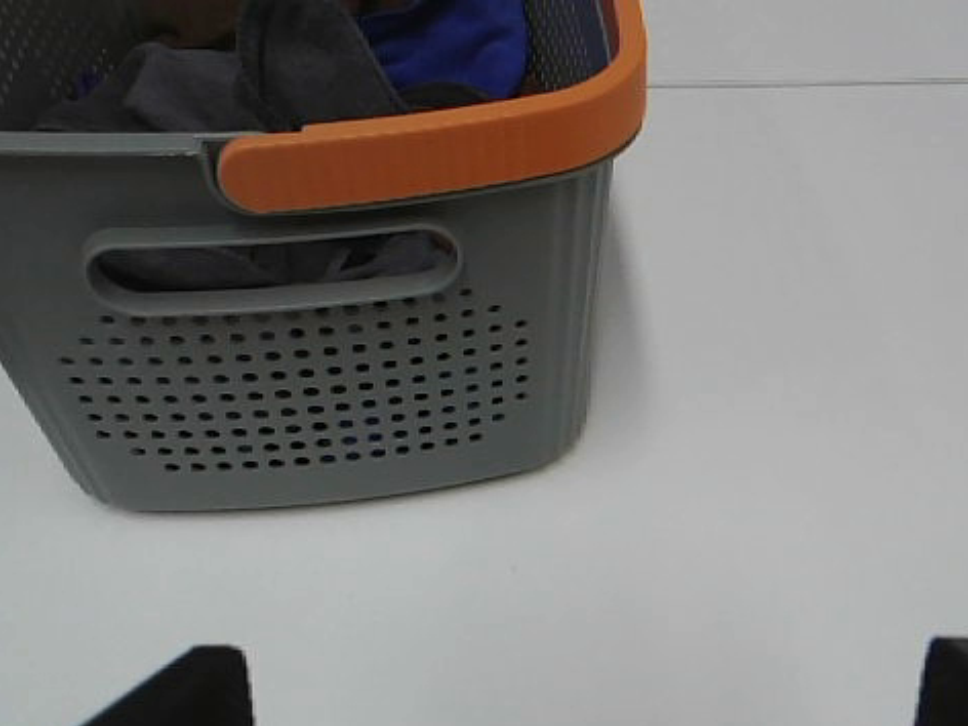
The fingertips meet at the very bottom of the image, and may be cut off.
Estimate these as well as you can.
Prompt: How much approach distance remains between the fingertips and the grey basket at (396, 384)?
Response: 27.9 centimeters

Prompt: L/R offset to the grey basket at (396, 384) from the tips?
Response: left 6.9 centimeters

